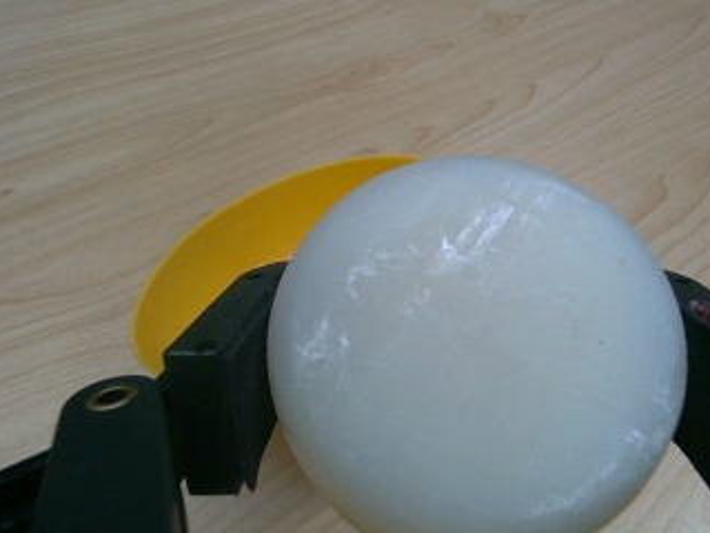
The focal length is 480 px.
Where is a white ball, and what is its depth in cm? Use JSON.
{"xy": [478, 343], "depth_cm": 5.9}
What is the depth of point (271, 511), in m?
0.169
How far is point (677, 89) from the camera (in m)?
0.316
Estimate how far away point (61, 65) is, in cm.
27.5
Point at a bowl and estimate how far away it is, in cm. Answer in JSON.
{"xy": [229, 252], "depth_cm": 17.5}
